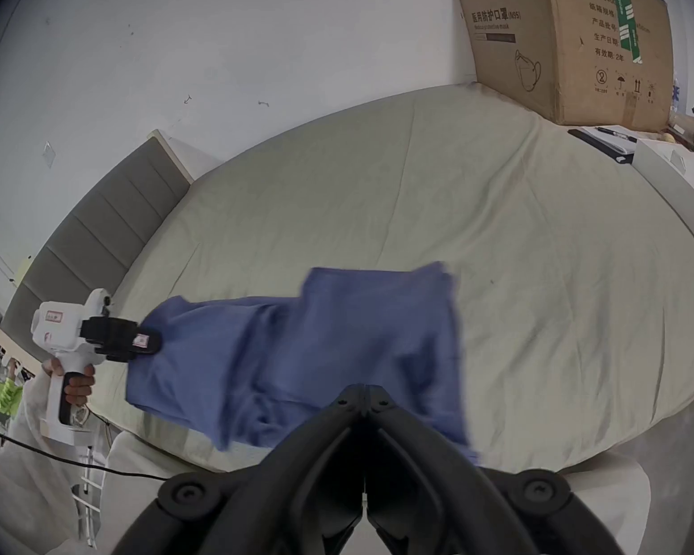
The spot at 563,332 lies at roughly 17.7cm from the camera.
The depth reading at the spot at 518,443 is 14.2cm.
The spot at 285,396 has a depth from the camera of 21.5cm.
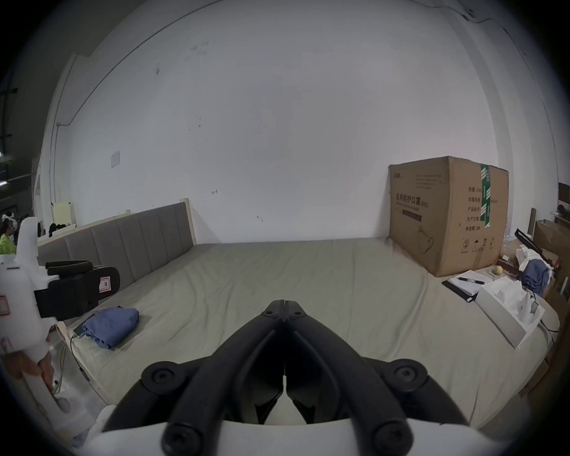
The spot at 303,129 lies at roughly 104.1cm from the camera.
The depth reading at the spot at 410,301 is 45.9cm.
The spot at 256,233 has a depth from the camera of 126.8cm.
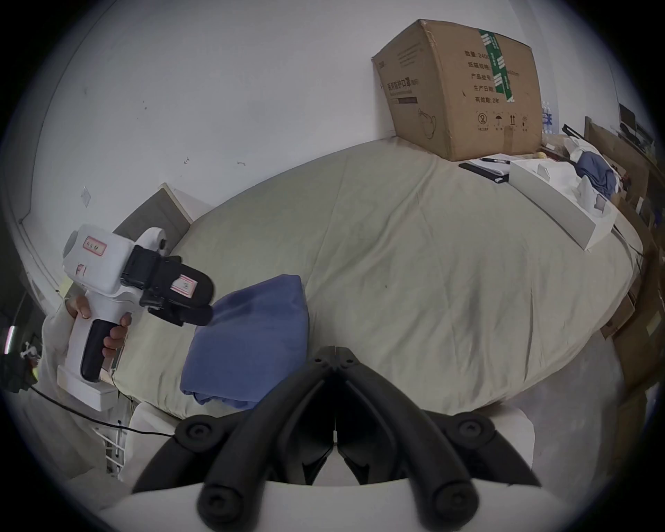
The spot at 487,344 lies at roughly 17.3cm from the camera.
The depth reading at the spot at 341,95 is 79.4cm.
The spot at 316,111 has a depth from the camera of 85.2cm.
